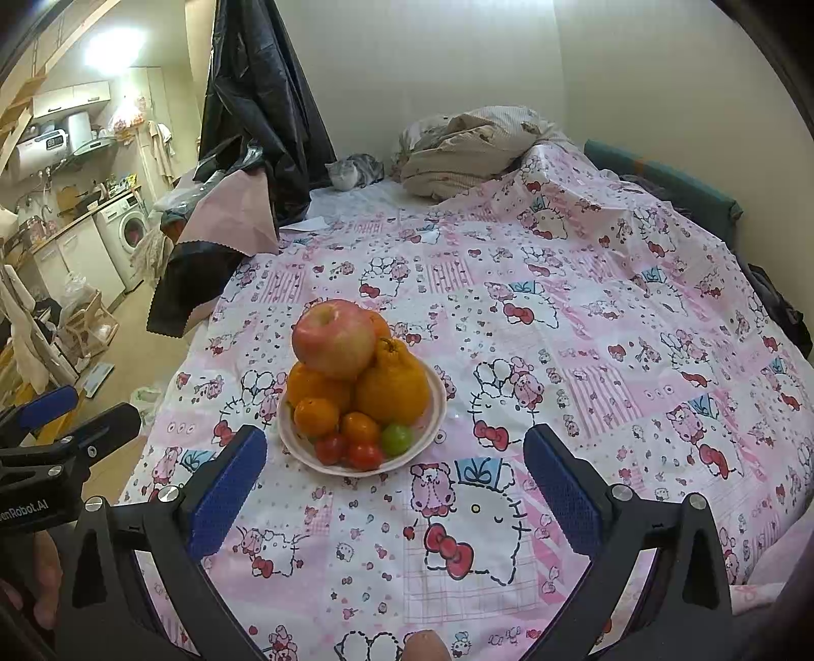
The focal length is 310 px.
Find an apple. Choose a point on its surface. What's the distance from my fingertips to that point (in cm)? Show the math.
Where the fingertips would meet: pixel (396, 424), depth ≈ 12.9 cm
Apple: pixel (335, 336), depth ≈ 27.8 cm
Ahead = object depth - fingertip depth = 27.8 - 12.9 = 14.9 cm
Right of the fingertips ≈ -5.4 cm
Down from the fingertips ≈ -3.8 cm
Straight-line distance = √(ahead² + right² + down²) = √(14.9² + (-5.4)² + (-3.8)²) = 16.3 cm
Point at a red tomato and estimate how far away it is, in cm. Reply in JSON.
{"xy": [331, 446], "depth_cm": 29.6}
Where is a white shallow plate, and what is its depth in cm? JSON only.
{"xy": [425, 430], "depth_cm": 32.7}
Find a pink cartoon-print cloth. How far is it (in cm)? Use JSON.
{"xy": [558, 295], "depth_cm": 48.6}
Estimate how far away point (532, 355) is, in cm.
39.7
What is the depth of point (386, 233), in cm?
79.3
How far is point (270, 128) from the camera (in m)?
0.73
